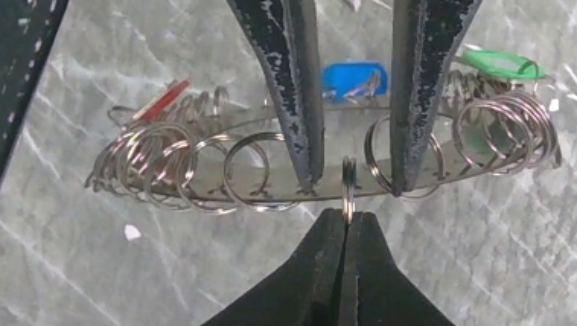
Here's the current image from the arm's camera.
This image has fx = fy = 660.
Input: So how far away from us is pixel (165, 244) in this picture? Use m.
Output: The depth is 0.383 m.
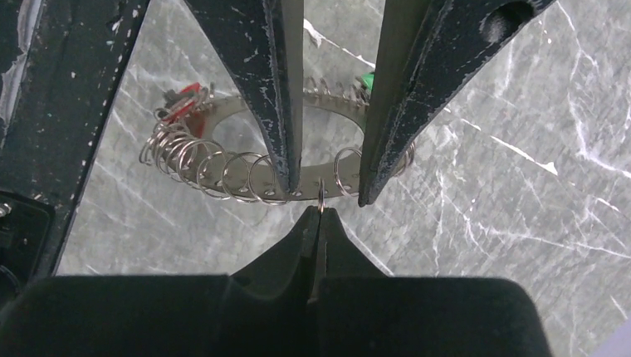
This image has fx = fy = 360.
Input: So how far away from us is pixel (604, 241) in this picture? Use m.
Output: The depth is 0.432 m.
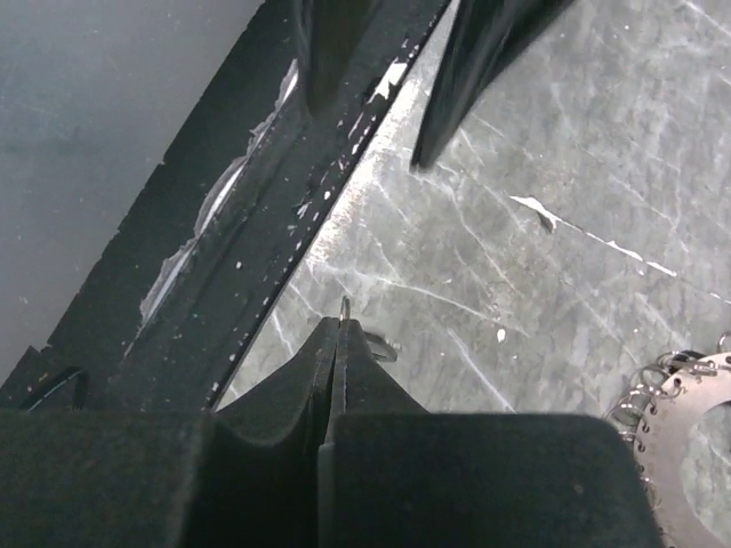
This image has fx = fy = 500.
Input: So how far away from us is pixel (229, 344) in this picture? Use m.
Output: The depth is 0.314 m.
